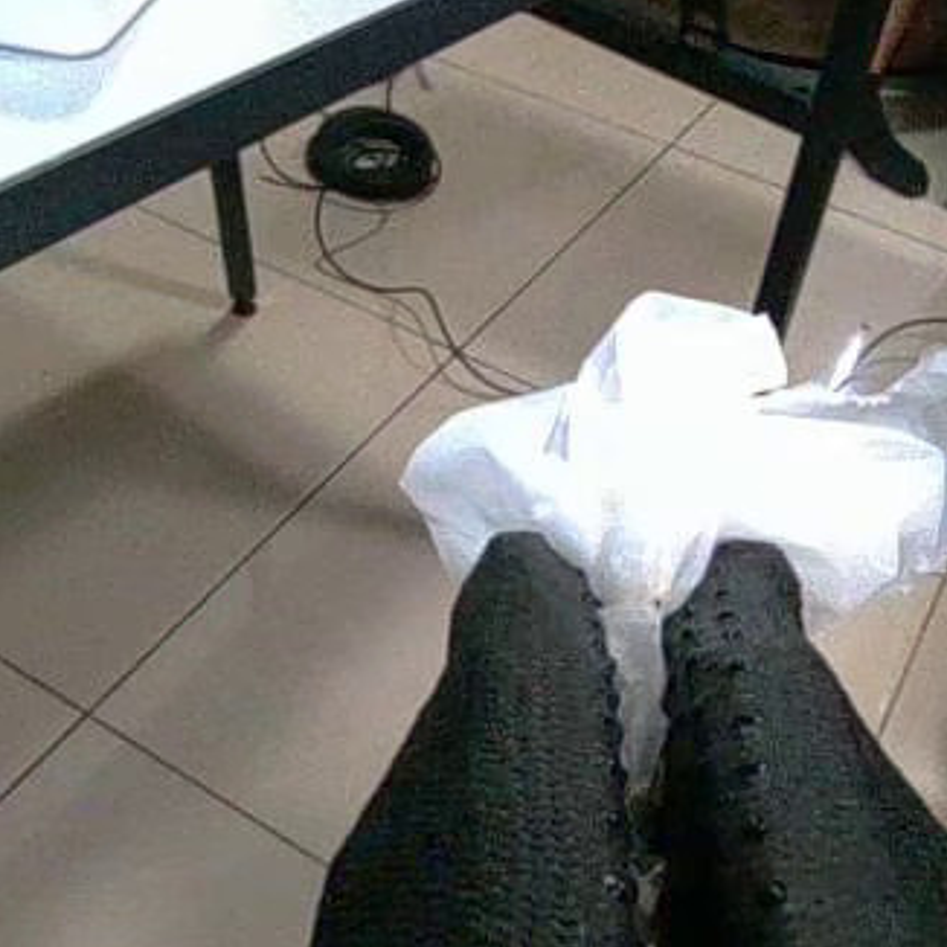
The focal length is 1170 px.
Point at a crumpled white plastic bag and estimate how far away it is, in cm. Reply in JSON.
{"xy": [695, 463], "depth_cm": 8.9}
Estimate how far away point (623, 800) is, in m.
0.065
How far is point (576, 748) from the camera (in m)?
0.065
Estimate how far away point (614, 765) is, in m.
0.066
